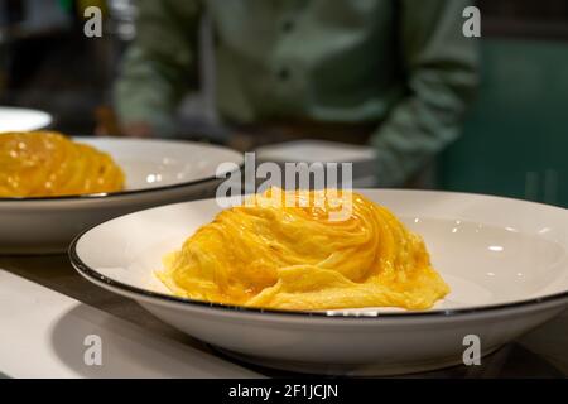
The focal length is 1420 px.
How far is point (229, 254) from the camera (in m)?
0.682
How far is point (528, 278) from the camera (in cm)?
68.4
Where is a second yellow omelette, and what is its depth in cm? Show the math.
Location: (304, 258)
Edges: (168, 255), (428, 260)
Size in pixels = √((428 − 168)² + (260 − 255)²) = 260 px
True size ≈ 12.5 cm
Depth = focal length × true size / size in pixels = 1420 × 12.5 / 260 = 68.3 cm
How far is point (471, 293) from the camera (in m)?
0.686
